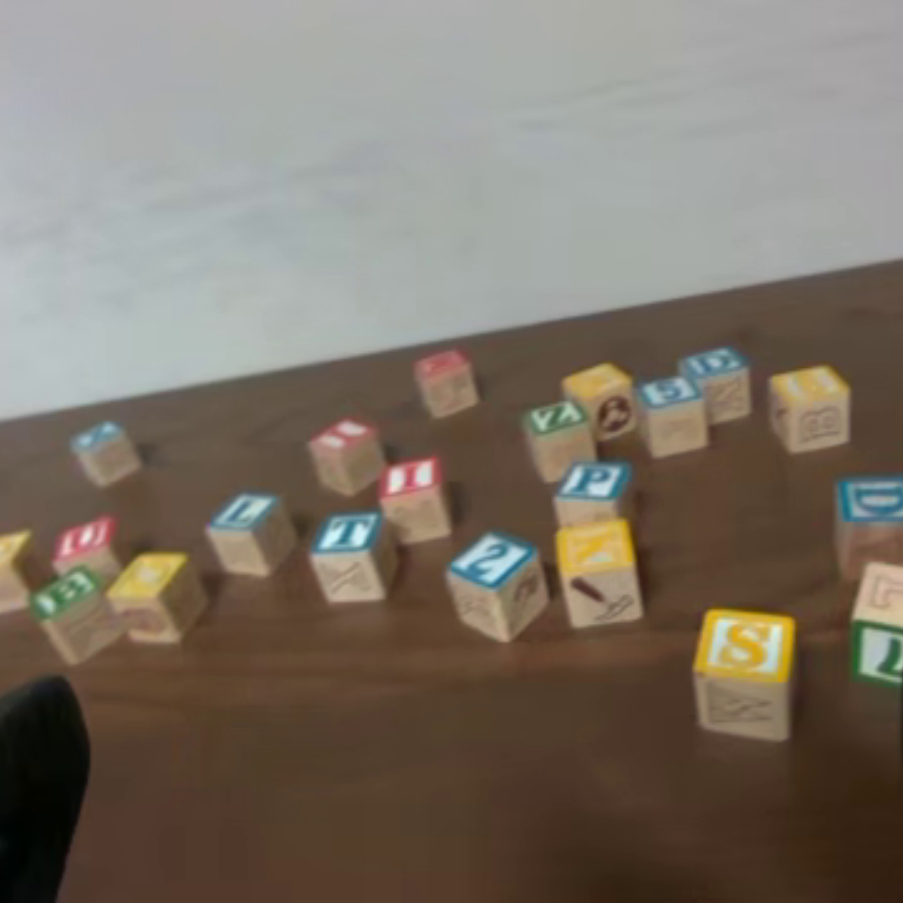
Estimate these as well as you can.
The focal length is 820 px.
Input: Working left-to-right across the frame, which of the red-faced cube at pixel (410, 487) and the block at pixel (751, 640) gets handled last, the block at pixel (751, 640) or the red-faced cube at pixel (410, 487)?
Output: the block
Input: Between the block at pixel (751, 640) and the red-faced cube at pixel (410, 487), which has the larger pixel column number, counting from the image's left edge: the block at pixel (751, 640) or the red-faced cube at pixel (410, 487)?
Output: the block
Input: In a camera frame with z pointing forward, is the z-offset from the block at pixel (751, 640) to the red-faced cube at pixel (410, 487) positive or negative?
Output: positive
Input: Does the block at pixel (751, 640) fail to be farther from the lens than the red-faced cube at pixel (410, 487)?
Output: yes
